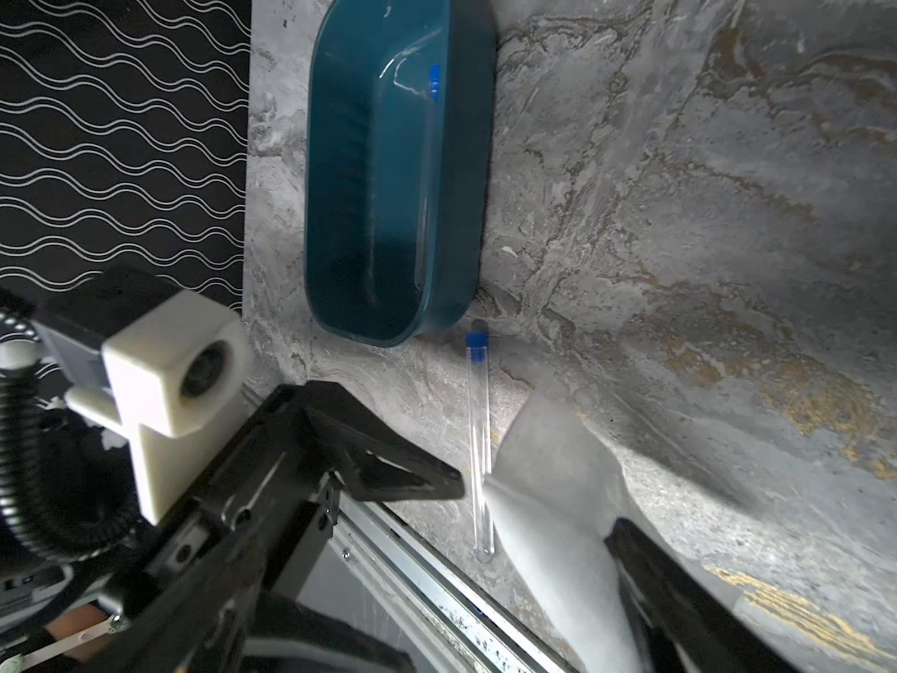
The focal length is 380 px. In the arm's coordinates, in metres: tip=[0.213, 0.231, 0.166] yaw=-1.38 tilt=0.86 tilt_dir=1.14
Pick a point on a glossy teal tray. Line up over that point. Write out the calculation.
Glossy teal tray: at (404, 57)
Spot straight below the gripper: (501, 508)
Error right in the picture ≈ -0.182 m
Error up in the picture ≈ 0.270 m
Picture right, in the arm's axes = (cos(yaw), sin(yaw)) = (cos(-1.38), sin(-1.38)) = (0.190, -0.982)
Picture up, in the arm's axes = (-sin(yaw), cos(yaw)) = (0.982, 0.190)
Move = error right × picture right + error up × picture up = -0.182 × (0.190, -0.982) + 0.270 × (0.982, 0.190) = (0.231, 0.230) m
Target = tip + move = (0.213, 0.231) + (0.231, 0.230) = (0.444, 0.461) m
Distance to move = √(0.231² + 0.230²) = 0.326 m
Lined up to begin with (within 0.02 m)? 0.326 ≥ 0.02, so no
